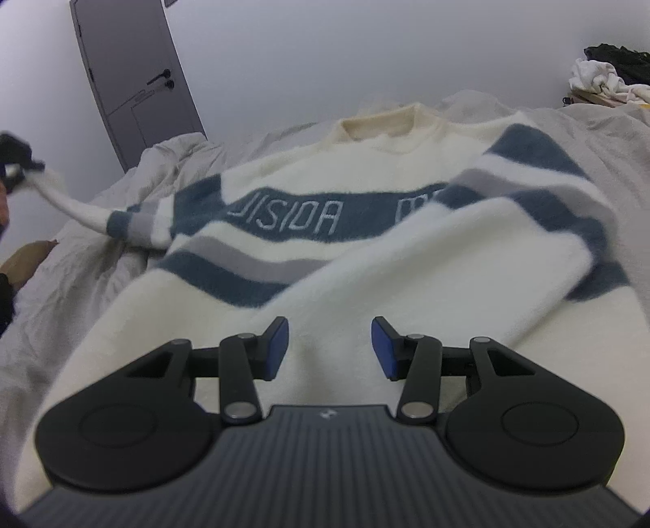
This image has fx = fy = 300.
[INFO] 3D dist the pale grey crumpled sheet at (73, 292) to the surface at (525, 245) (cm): 54.7
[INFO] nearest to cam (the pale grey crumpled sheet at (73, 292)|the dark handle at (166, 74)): pale grey crumpled sheet
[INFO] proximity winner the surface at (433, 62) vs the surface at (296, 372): surface at (296, 372)
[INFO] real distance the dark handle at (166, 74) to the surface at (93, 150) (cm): 85.2
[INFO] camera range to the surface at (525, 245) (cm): 17.2
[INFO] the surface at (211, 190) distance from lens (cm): 44.4
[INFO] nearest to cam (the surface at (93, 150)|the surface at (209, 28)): surface at (209, 28)
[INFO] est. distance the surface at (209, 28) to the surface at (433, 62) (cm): 94.4
